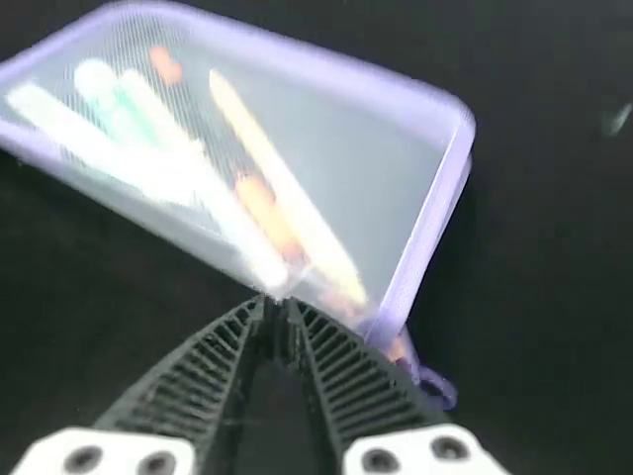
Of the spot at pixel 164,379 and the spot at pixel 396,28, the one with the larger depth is the spot at pixel 396,28.
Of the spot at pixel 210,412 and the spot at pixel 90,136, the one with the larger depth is the spot at pixel 90,136.
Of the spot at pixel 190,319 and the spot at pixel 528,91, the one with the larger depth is the spot at pixel 528,91.
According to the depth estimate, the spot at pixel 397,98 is 23.4 cm from the camera.
